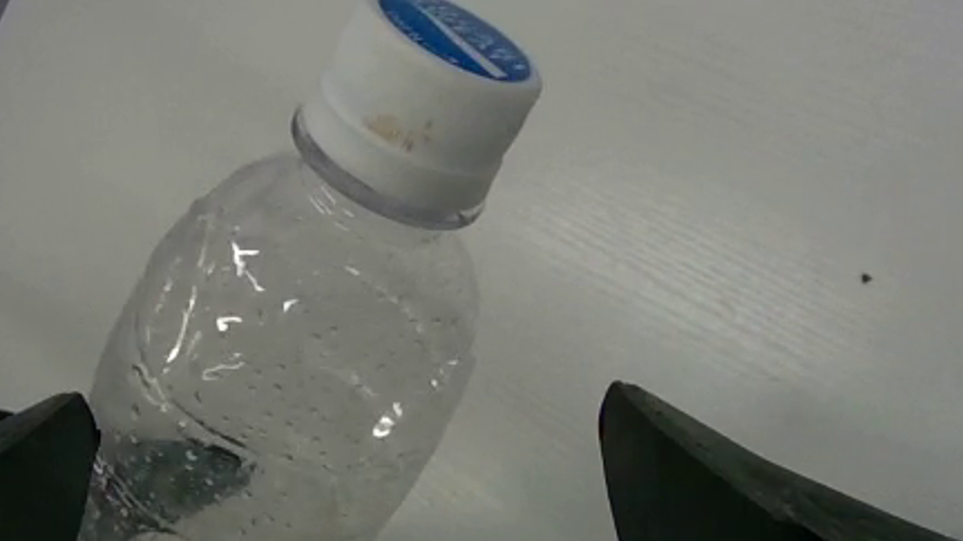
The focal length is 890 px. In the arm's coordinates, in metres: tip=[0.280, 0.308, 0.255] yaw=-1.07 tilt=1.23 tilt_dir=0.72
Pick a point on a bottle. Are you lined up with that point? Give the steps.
Bottle: at (275, 280)
Spot straight below the gripper: (674, 485)
Gap right in the picture ≈ -0.002 m
Gap up in the picture ≈ 0.018 m
Picture right, in the arm's axes = (cos(yaw), sin(yaw)) = (cos(-1.07), sin(-1.07)) = (0.480, -0.877)
Picture up, in the arm's axes = (-sin(yaw), cos(yaw)) = (0.877, 0.480)
Move = gap right × picture right + gap up × picture up = -0.002 × (0.480, -0.877) + 0.018 × (0.877, 0.480) = (0.015, 0.010) m
Goal = tip + move = (0.280, 0.308) + (0.015, 0.010) = (0.295, 0.318) m
Distance to move = √(0.015² + 0.010²) = 0.018 m
Lined up (within 0.02 m)? 0.018 < 0.02, so yes
